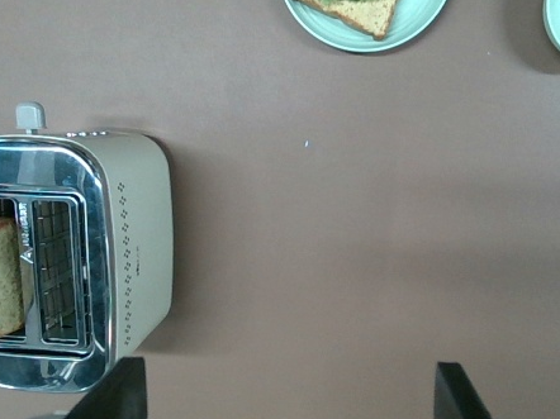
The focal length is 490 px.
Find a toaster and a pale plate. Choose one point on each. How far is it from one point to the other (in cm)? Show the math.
Toaster: at (85, 194), depth ≈ 43.6 cm
Pale plate: at (423, 0), depth ≈ 55.3 cm
Offset across the image ≈ 39.4 cm
Depth offset = 55.3 − 43.6 = 11.7 cm
Total distance = √(offset across the image² + depth offset²) = √(39.4² + 11.7²) = 41.1 cm
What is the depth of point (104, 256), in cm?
44.8
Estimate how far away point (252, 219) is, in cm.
61.7
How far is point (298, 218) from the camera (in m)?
0.614
